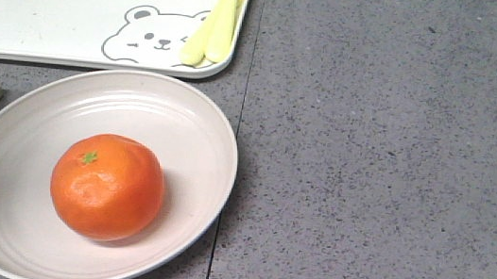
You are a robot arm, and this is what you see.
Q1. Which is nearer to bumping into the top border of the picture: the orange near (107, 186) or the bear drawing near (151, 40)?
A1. the bear drawing

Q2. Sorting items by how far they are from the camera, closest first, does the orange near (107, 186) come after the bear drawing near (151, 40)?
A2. no

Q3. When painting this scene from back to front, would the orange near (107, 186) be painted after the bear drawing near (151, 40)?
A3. yes

